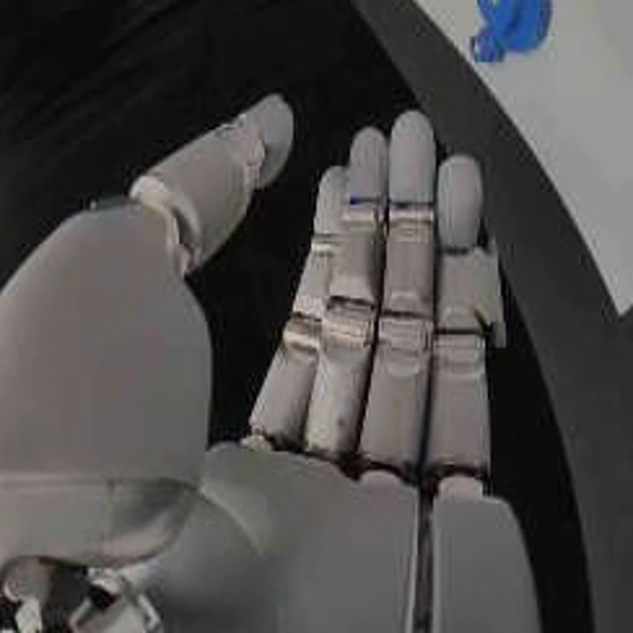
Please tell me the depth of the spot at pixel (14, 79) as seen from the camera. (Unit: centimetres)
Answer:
The depth is 109.2 centimetres.
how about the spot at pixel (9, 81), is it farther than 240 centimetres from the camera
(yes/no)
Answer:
no
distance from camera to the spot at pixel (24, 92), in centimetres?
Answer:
Around 117.0 centimetres.
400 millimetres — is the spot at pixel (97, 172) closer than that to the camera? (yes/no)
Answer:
no
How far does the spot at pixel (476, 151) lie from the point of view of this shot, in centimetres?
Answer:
The camera is 30.8 centimetres from the spot at pixel (476, 151).
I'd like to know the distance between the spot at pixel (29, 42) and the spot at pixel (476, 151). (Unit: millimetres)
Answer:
My estimate is 1745 millimetres.
